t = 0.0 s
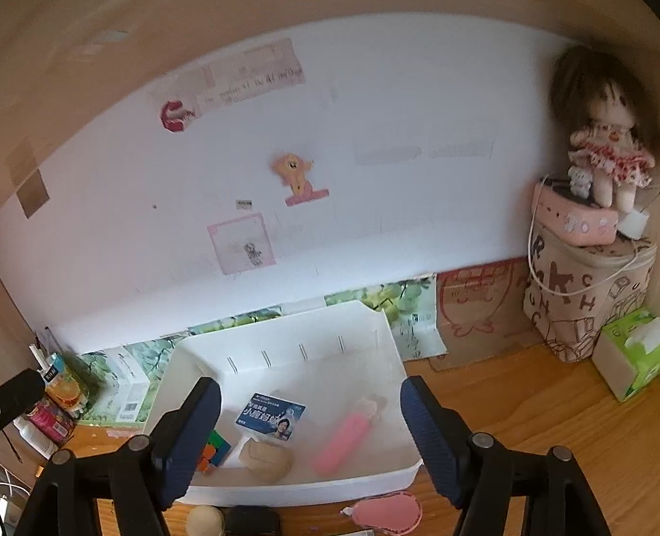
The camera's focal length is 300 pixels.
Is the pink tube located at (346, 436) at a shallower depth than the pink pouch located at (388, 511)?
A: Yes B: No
B
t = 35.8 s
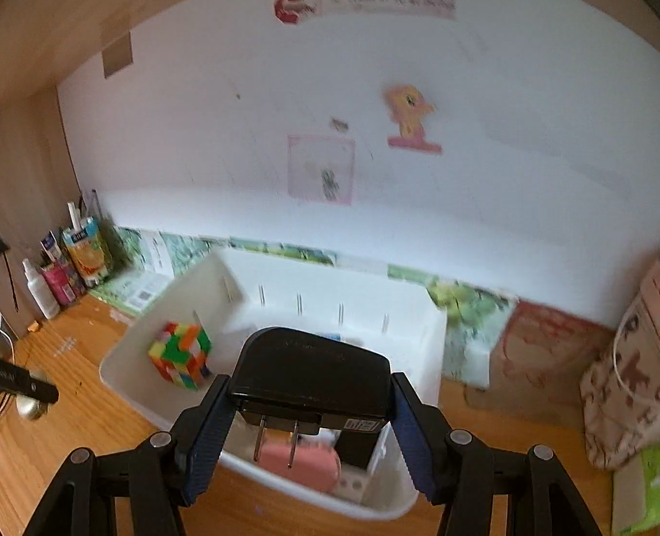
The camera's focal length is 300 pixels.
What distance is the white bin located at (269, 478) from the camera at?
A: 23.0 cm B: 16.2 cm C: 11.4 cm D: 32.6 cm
B
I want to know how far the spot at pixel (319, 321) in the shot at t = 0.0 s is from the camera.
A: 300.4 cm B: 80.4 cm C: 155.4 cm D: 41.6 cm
D
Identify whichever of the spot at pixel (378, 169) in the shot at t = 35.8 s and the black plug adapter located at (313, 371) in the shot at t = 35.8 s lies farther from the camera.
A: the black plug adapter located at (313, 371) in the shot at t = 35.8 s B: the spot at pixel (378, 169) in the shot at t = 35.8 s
B
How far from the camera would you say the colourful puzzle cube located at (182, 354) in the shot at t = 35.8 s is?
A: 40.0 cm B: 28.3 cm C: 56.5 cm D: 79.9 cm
B
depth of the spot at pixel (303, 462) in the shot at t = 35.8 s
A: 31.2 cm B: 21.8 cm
B
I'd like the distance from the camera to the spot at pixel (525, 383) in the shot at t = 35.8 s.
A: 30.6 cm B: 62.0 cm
A
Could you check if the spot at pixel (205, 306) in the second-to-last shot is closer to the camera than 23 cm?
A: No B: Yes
A
